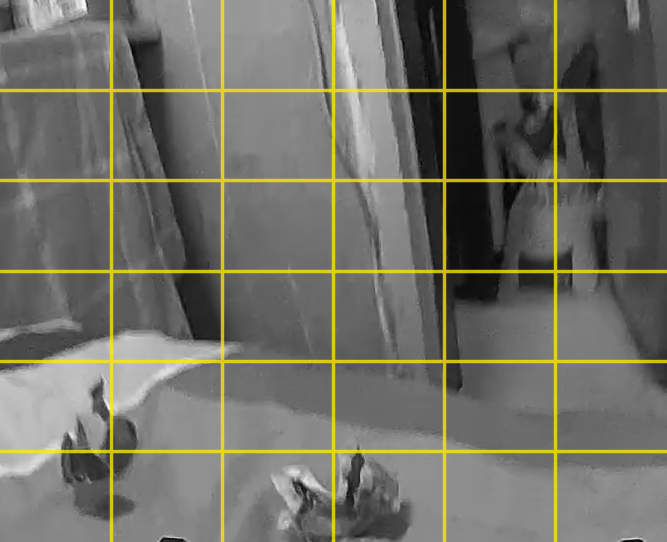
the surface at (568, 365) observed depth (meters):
1.162
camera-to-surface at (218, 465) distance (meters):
0.247
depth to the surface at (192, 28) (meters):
0.635
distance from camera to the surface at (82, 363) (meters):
0.333
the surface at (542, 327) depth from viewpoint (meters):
1.344
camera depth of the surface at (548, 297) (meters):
1.478
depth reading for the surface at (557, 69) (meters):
1.455
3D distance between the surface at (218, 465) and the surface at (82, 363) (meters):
0.135
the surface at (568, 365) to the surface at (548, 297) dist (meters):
0.346
